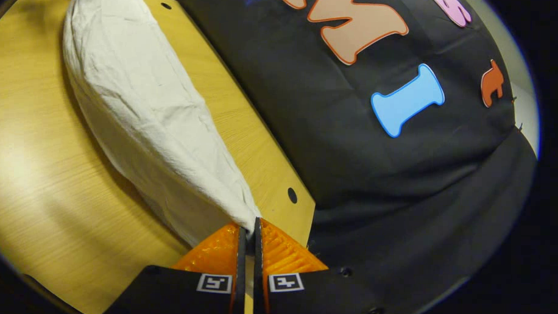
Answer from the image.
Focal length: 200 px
I'm wondering how far the spot at pixel (292, 96) is from the spot at pixel (281, 58). Use centimetres. Number only. Answer: 13.5
If you measured from the camera, would the spot at pixel (398, 194) or the spot at pixel (292, 96) be closer? Answer: spot at pixel (292, 96)
Could you estimate how far the spot at pixel (380, 105) is from the camera (centimetres)? Number only. Answer: 49.2
Any idea how far the spot at pixel (380, 105) is from the spot at pixel (278, 20) (centimetres)? Number only. Answer: 42.4
in the picture how much farther away the spot at pixel (285, 27) is than the spot at pixel (370, 21)
Use centimetres. Number only. Answer: 9.2
